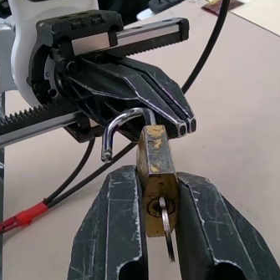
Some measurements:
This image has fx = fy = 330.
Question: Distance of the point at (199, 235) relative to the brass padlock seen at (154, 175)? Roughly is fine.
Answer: Roughly 1in in a straight line.

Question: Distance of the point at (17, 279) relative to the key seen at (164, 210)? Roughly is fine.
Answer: Roughly 9in in a straight line.

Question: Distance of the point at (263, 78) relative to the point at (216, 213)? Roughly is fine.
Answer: Roughly 13in in a straight line.

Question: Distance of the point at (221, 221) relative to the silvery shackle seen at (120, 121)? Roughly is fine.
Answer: Roughly 3in in a straight line.

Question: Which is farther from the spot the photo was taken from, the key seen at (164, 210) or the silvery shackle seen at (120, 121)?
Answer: Looks like the silvery shackle.

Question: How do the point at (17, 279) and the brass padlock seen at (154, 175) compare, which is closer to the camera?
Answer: The nearer one is the brass padlock seen at (154, 175).

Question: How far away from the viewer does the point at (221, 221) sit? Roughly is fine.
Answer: About 3in.

